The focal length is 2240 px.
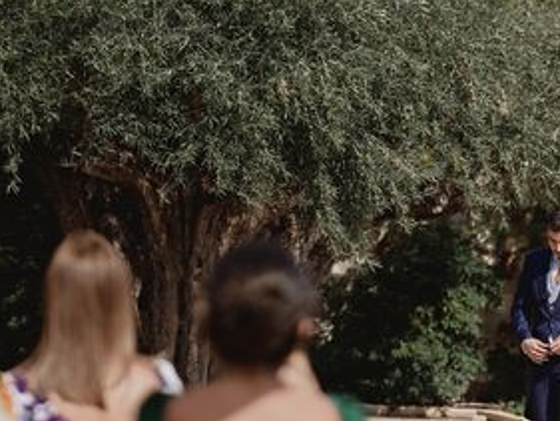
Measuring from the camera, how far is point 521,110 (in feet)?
50.3

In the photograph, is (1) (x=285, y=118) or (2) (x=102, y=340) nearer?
(2) (x=102, y=340)

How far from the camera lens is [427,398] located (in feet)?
71.8

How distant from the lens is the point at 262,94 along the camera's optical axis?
46.2 feet

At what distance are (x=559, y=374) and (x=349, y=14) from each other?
307 centimetres

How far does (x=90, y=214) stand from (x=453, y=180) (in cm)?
341

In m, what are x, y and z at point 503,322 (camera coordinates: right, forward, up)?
(2.24, 22.38, -1.12)

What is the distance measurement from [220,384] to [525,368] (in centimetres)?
1842

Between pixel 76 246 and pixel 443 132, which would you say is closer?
pixel 76 246

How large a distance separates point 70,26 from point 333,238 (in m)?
2.20

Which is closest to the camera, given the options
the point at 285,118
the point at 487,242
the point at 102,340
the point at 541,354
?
the point at 102,340

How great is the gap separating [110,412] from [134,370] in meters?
0.11

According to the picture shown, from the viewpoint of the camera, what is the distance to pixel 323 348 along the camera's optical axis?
2236 cm

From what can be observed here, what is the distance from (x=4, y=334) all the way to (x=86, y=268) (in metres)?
14.2

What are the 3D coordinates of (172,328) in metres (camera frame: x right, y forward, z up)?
(-0.80, 16.63, -0.87)

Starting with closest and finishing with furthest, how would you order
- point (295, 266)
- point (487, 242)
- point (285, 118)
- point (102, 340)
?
1. point (295, 266)
2. point (102, 340)
3. point (285, 118)
4. point (487, 242)

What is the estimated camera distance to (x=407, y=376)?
860 inches

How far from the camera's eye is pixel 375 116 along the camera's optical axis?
46.9 ft

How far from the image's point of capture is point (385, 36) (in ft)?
46.5

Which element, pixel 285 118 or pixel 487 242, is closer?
pixel 285 118

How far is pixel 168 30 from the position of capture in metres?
14.0

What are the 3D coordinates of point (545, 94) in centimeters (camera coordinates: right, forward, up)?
(189, 1595, 83)

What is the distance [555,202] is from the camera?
1719 cm
